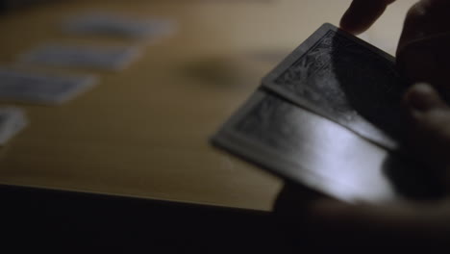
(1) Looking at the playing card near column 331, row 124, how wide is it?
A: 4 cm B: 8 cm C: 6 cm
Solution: C: 6 cm
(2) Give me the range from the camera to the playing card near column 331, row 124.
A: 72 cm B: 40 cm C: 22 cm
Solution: C: 22 cm
